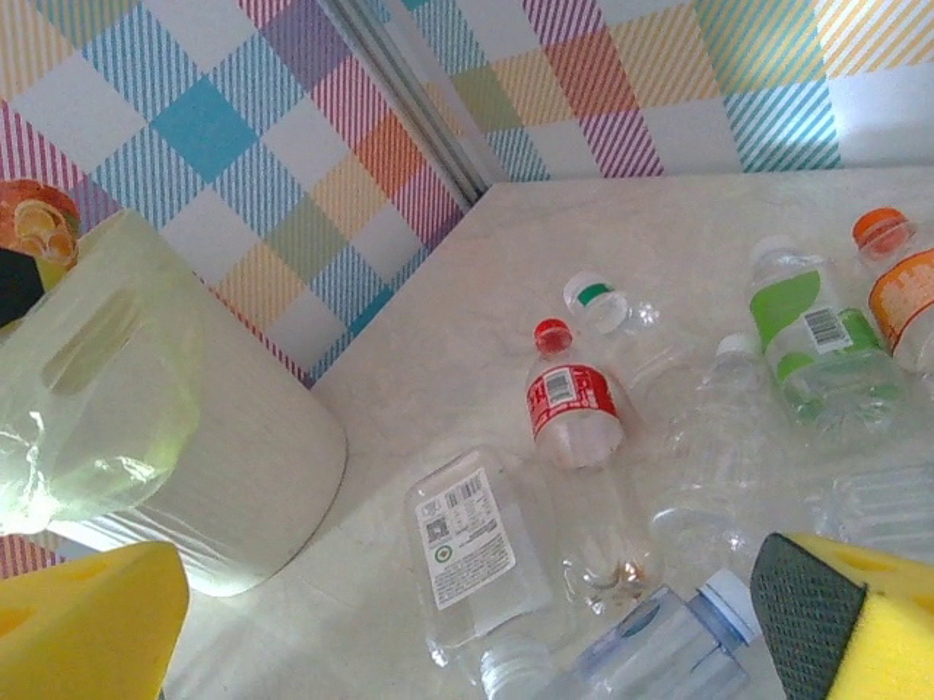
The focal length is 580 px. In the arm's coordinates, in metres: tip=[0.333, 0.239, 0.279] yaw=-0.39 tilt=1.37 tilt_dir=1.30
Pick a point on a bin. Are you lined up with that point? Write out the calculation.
Bin: at (188, 438)
Where the gripper would land if lowered vertically: below the picture
Offset right in the picture ≈ -0.300 m
Offset up in the picture ≈ 0.240 m
Picture right, in the arm's axes = (cos(yaw), sin(yaw)) = (cos(-0.39), sin(-0.39)) = (0.925, -0.380)
Picture up, in the arm's axes = (-sin(yaw), cos(yaw)) = (0.380, 0.925)
Move = offset right × picture right + offset up × picture up = -0.300 × (0.925, -0.380) + 0.240 × (0.380, 0.925) = (-0.186, 0.336) m
New position = tip + move = (0.333, 0.239) + (-0.186, 0.336) = (0.147, 0.575) m
Distance to move = √((-0.186)² + 0.336²) = 0.384 m
Lined up (within 0.02 m)? 0.384 ≥ 0.02, so no
